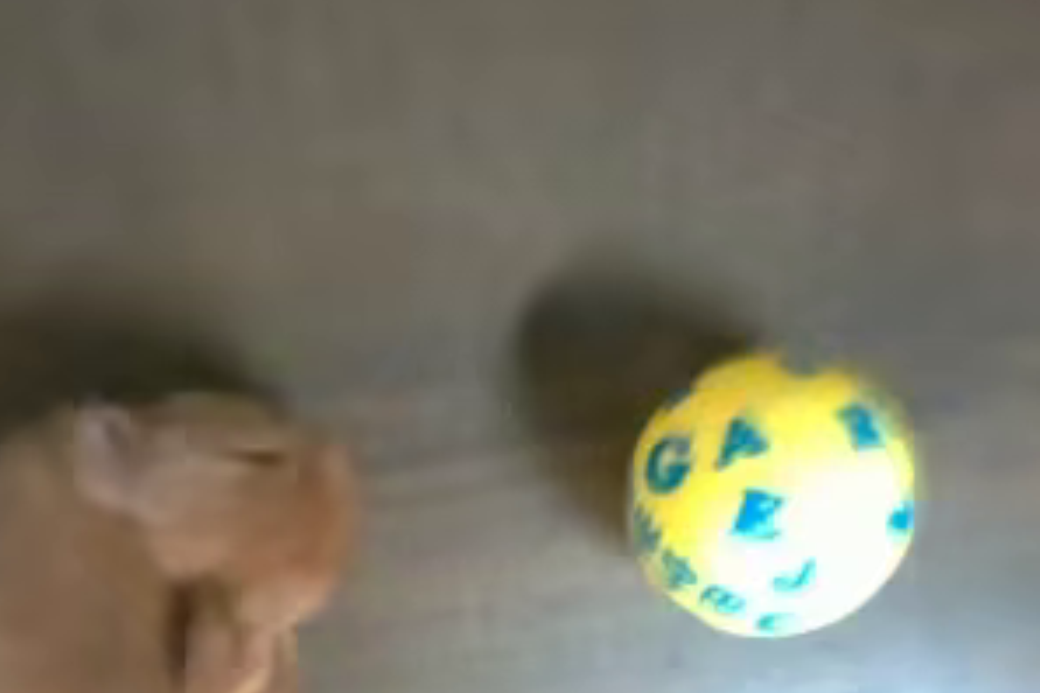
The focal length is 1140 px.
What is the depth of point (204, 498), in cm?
22.8
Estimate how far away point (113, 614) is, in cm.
22.2
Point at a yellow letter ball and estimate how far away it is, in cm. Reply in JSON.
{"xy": [772, 484], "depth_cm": 24.2}
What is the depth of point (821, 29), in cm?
30.0
